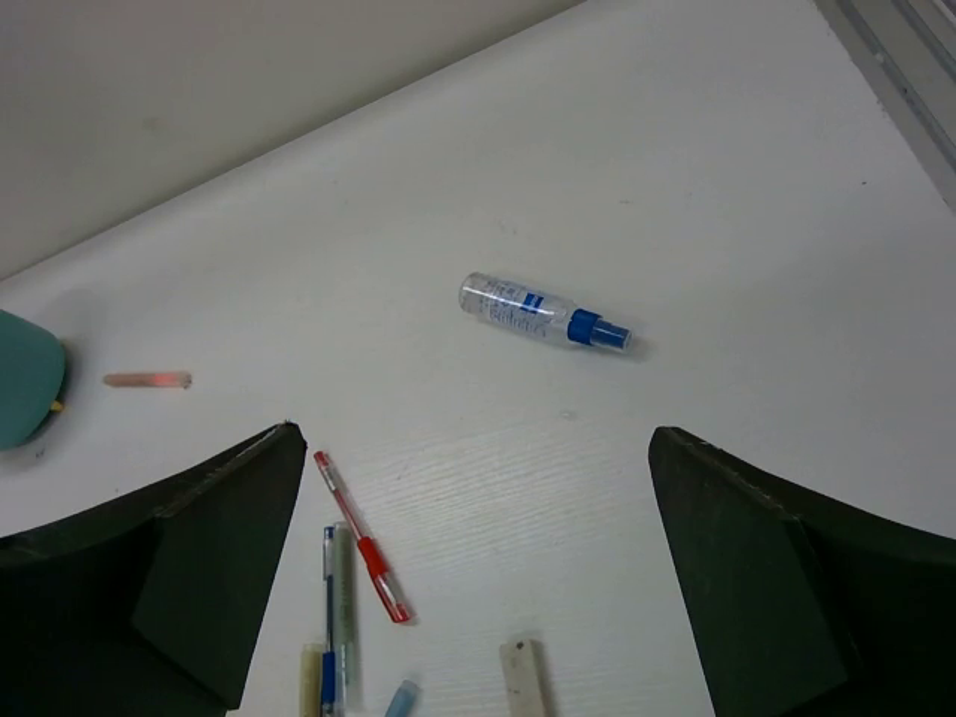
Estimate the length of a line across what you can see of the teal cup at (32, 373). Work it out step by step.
True size: about 11.4 cm
Endpoints: (32, 324), (32, 433)
Size in the image = 433 - 324 = 109 px
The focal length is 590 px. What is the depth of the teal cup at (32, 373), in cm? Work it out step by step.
Depth = focal length * true size / size in the image = 590 * 11.4 / 109 = 61.7 cm
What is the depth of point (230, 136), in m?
0.638
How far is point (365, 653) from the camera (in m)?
0.386
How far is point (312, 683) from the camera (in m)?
0.388
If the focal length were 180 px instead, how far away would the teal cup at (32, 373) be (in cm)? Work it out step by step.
Depth = focal length * true size / size in the image = 180 * 11.4 / 109 = 18.8 cm
